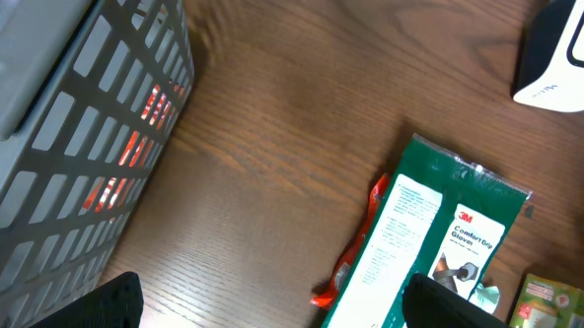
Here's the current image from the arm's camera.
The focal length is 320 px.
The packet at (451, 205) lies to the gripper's right.
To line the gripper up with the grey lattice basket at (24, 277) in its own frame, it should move 13.1 cm left and 5.0 cm down.
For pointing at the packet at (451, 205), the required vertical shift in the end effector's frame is down.
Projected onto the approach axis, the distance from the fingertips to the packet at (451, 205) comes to 21.3 cm.
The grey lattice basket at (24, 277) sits 16.9 cm from the camera.
